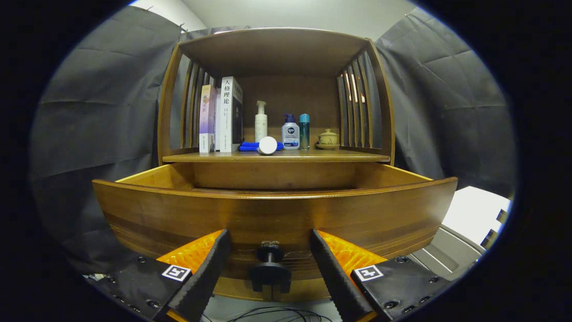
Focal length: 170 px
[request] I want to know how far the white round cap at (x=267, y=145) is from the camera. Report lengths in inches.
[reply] 14.2 in
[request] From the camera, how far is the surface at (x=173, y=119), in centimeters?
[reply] 72.7 cm
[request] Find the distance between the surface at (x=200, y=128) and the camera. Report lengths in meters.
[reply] 0.434 m
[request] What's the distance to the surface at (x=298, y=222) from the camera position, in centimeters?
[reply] 13.8 cm
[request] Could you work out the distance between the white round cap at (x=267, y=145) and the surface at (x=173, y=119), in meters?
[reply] 0.707 m
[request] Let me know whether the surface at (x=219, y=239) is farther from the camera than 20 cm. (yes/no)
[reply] No
